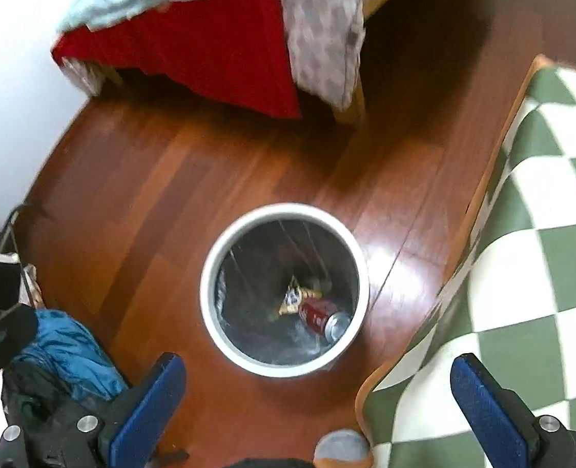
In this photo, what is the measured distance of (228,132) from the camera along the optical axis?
94.4cm

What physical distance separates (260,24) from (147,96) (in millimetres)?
885

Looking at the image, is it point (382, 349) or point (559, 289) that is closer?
point (559, 289)

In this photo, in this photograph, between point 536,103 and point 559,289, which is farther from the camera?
point 536,103

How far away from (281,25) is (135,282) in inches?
29.79

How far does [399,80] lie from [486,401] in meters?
0.97

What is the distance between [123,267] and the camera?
873 mm

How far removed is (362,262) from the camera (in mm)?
400

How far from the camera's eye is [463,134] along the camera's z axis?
2.351 feet

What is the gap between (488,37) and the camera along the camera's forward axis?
844 millimetres

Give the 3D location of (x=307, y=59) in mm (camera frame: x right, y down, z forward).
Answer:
(31, -349, 565)

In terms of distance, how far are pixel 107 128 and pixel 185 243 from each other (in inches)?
33.53

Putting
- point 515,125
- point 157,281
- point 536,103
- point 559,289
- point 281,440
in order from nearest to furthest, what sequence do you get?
point 559,289 < point 536,103 < point 515,125 < point 281,440 < point 157,281

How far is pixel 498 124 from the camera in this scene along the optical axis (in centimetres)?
69.7

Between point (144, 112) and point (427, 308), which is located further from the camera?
point (144, 112)

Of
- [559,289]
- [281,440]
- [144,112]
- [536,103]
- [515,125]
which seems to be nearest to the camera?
[559,289]

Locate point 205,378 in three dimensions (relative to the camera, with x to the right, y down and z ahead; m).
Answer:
(-0.201, 0.331, 0.671)

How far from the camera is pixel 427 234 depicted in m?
0.65

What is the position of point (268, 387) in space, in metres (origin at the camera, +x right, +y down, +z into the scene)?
(-0.046, 0.326, 0.622)

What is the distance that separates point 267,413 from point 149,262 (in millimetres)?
527

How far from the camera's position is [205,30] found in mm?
631

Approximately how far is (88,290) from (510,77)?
5.069 ft

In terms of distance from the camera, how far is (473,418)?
0.245 feet
